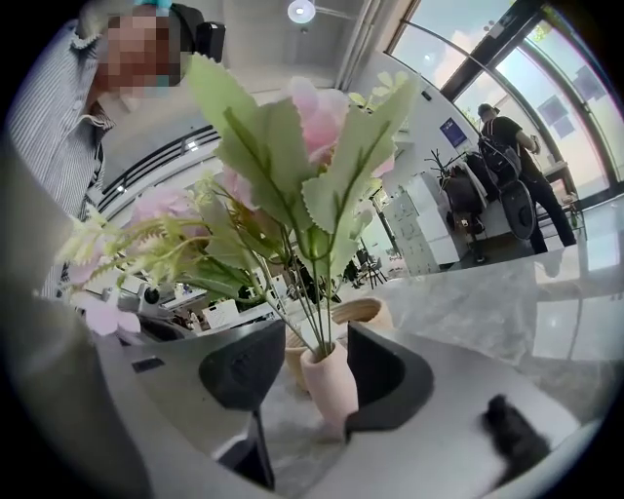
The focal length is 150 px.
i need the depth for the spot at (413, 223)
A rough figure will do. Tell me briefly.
About 2.7 m.
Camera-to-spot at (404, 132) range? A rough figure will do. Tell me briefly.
Its depth is about 2.3 m.
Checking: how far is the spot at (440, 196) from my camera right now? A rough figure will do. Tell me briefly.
Roughly 2.1 m.
